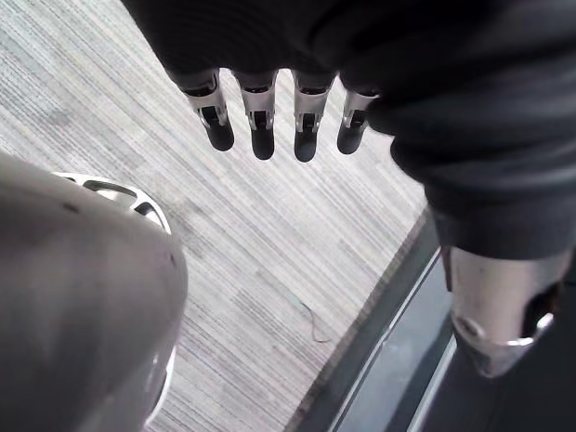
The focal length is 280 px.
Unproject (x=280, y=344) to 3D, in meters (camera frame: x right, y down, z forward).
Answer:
(-0.016, 0.282, 0.616)

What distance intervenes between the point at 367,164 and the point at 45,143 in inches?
26.92

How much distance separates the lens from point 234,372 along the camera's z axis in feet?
1.943

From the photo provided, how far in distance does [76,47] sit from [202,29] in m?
0.662

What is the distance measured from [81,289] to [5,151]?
1.781ft

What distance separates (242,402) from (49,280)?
59.4 cm

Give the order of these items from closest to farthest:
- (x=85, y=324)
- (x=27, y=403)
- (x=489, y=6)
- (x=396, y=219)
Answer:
(x=489, y=6) < (x=27, y=403) < (x=85, y=324) < (x=396, y=219)

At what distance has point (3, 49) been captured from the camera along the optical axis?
511 mm

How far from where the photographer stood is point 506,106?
4.8 cm

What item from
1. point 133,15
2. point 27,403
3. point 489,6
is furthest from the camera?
point 27,403

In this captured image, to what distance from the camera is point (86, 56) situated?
1.825 feet

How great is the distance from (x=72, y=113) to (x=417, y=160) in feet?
2.161

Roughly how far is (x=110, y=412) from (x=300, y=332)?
0.507m

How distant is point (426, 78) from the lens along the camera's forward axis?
52 millimetres

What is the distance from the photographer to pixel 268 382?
610mm

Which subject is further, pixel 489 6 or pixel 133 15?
pixel 133 15

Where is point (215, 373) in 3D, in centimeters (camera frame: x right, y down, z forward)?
(-14.9, 32.5, 58.1)

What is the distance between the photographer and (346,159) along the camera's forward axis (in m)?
0.730

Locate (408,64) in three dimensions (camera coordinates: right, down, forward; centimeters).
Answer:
(2.2, -2.8, 5.3)

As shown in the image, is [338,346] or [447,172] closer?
[447,172]

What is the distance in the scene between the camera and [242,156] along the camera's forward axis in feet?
2.083

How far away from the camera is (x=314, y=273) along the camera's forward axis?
2.157 feet

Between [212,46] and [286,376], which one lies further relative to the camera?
[286,376]
